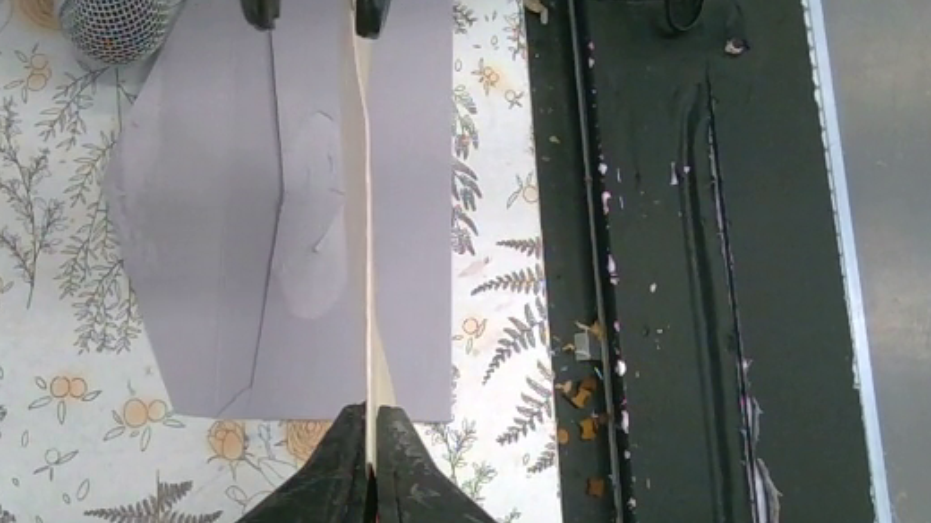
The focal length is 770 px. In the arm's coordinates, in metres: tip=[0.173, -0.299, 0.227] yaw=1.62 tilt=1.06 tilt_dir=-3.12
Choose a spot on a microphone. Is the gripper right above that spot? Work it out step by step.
Microphone: at (111, 0)
Where the gripper would land: (356, 454)
Gap right in the picture ≈ -0.110 m
Gap up in the picture ≈ 0.192 m
Picture right, in the arm's axes = (cos(yaw), sin(yaw)) = (cos(1.62), sin(1.62)) = (-0.049, 0.999)
Picture up, in the arm's axes = (-sin(yaw), cos(yaw)) = (-0.999, -0.049)
Move = gap right × picture right + gap up × picture up = -0.110 × (-0.049, 0.999) + 0.192 × (-0.999, -0.049) = (-0.186, -0.119) m
Goal = tip + move = (0.173, -0.299) + (-0.186, -0.119) = (-0.013, -0.418) m
Distance to move = √((-0.186)² + (-0.119)²) = 0.221 m
Lined up (within 0.02 m)? 0.221 ≥ 0.02, so no
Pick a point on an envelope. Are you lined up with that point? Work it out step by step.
Envelope: at (222, 176)
Where the gripper would land: (356, 454)
Gap right in the picture ≈ -0.066 m
Gap up in the picture ≈ 0.130 m
Picture right, in the arm's axes = (cos(yaw), sin(yaw)) = (cos(1.62), sin(1.62)) = (-0.049, 0.999)
Picture up, in the arm's axes = (-sin(yaw), cos(yaw)) = (-0.999, -0.049)
Move = gap right × picture right + gap up × picture up = -0.066 × (-0.049, 0.999) + 0.130 × (-0.999, -0.049) = (-0.127, -0.072) m
Goal = tip + move = (0.173, -0.299) + (-0.127, -0.072) = (0.046, -0.371) m
Distance to move = √((-0.127)² + (-0.072)²) = 0.146 m
Lined up (within 0.02 m)? 0.146 ≥ 0.02, so no
